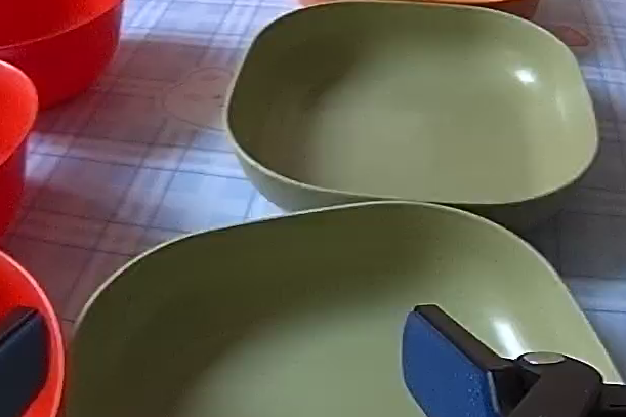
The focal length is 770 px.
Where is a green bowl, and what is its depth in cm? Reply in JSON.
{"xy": [352, 99], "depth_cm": 35.3}
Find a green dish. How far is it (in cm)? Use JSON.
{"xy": [234, 386], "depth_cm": 22.8}
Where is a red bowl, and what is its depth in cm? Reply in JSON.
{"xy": [40, 7], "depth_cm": 41.0}
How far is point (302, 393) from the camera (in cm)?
22.6
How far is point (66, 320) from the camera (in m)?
0.261
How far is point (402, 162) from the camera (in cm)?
31.7
